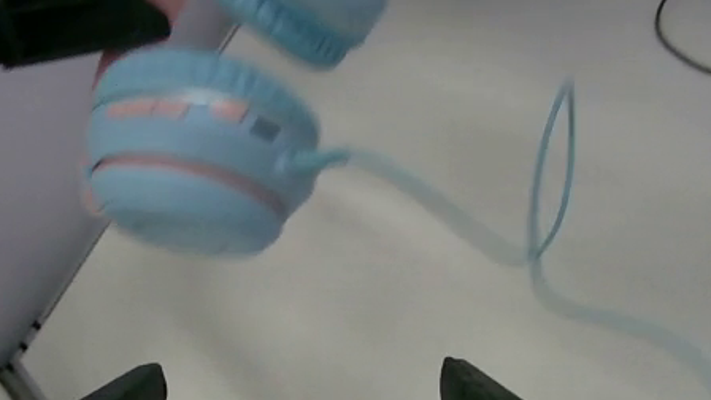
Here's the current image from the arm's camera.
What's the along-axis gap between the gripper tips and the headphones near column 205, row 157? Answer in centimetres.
8.0cm
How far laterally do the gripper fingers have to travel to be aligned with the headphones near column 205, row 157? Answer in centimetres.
left by 3.2cm
